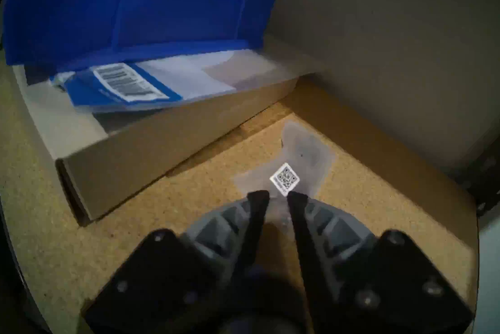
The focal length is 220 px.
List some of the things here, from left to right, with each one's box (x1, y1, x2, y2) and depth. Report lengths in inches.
1. cardboard box: [4, 66, 297, 225]; 3.0 in
2. blue white package: [63, 51, 236, 112]; 4.2 in
3. clear plastic bag: [233, 121, 335, 236]; 6.8 in

